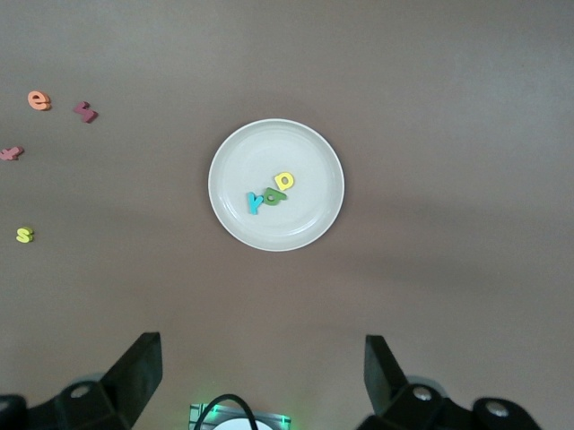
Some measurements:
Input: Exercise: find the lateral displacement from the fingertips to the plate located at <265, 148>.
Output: left 2 cm
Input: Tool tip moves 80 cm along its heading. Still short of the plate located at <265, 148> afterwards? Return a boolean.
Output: false
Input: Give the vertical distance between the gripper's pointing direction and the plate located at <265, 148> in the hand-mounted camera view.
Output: up 12 cm
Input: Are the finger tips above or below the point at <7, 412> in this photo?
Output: above
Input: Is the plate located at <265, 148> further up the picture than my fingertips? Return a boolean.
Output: true
